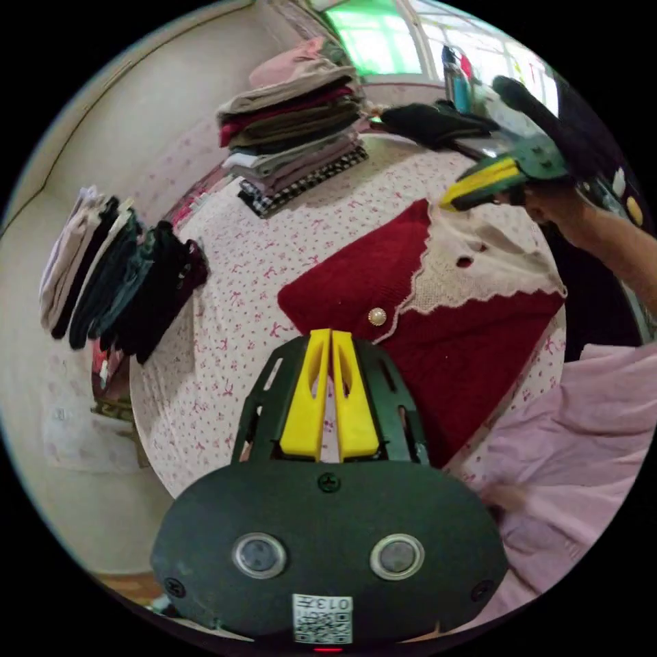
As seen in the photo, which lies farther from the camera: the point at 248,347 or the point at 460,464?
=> the point at 248,347
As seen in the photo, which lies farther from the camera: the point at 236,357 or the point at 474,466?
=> the point at 236,357
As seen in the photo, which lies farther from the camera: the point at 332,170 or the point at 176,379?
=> the point at 332,170
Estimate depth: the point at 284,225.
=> 468 mm
